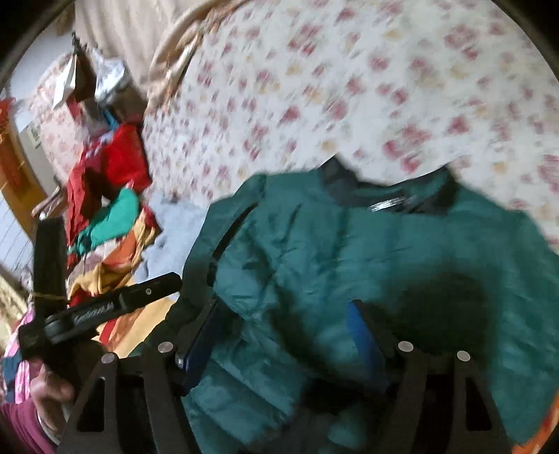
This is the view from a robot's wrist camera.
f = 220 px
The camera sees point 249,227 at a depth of 22.4 cm.
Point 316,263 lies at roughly 17.9 cm from the camera.
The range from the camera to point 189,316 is 23.5 cm.
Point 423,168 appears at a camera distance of 21.6 cm.
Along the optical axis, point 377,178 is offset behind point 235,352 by 6.4 cm.
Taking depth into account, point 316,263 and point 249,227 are 8.5 cm apart.
